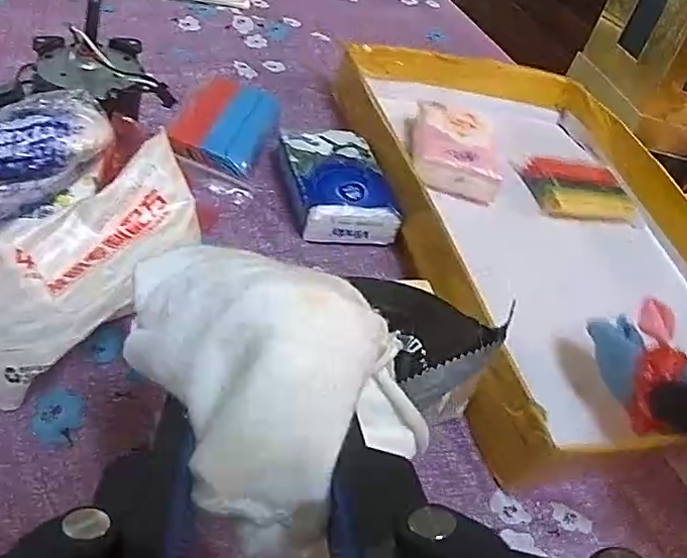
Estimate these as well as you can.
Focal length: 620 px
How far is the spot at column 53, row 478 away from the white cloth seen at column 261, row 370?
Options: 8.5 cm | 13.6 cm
13.6 cm
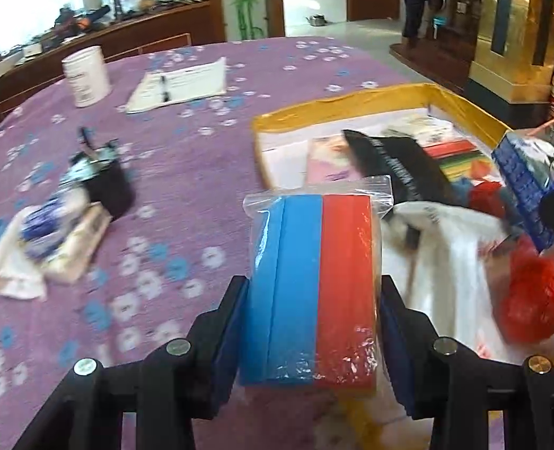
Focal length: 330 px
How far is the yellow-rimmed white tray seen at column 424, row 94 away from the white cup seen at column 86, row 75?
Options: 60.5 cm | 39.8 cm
60.5 cm
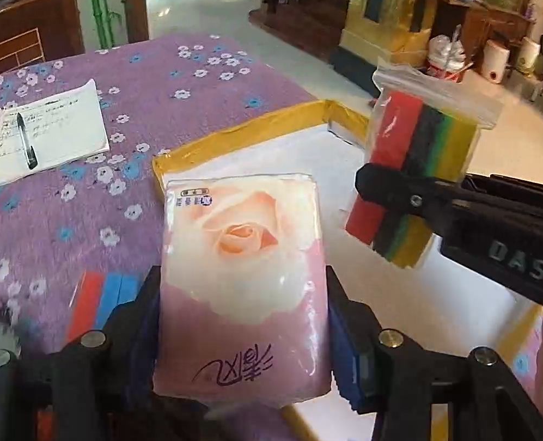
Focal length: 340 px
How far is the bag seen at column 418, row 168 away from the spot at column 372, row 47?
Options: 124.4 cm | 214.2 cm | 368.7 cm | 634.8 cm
214.2 cm
